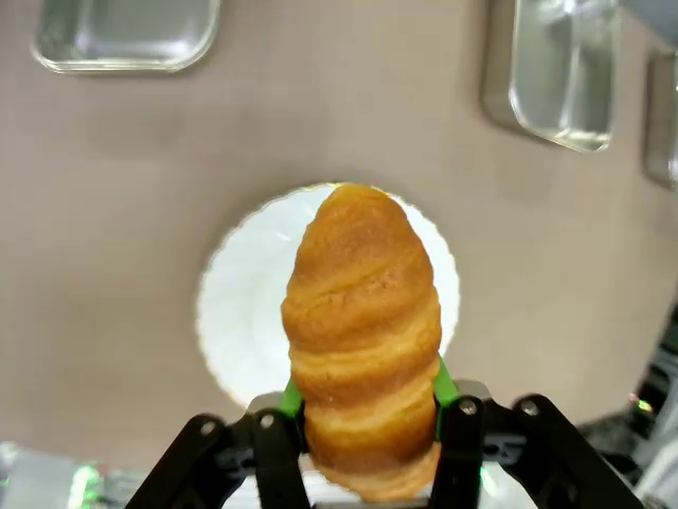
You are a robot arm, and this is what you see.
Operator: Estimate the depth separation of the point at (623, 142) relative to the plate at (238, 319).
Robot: around 5.0 centimeters
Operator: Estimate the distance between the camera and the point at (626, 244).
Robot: around 39.6 centimeters
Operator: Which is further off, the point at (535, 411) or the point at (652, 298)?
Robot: the point at (652, 298)
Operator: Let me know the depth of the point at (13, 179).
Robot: around 22.4 centimeters
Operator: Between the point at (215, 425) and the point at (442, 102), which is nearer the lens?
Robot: the point at (215, 425)
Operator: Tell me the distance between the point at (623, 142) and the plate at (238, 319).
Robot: around 45.6 centimeters
